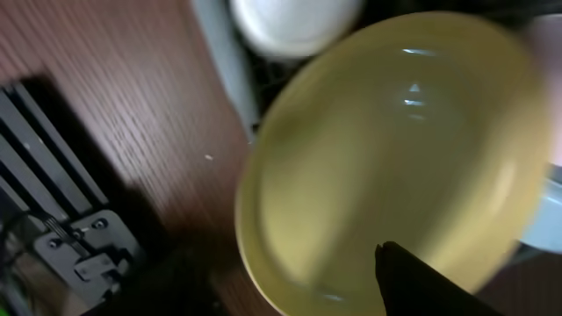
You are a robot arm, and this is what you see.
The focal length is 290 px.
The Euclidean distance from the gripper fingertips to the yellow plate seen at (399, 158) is 11.8 centimetres.
